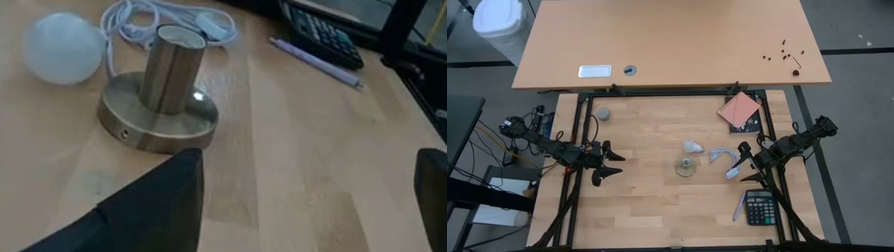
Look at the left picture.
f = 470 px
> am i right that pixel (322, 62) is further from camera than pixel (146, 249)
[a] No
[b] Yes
[b] Yes
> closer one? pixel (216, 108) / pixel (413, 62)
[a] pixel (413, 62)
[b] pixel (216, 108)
[b] pixel (216, 108)
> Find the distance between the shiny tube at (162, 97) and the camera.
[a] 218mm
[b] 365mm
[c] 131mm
[b] 365mm
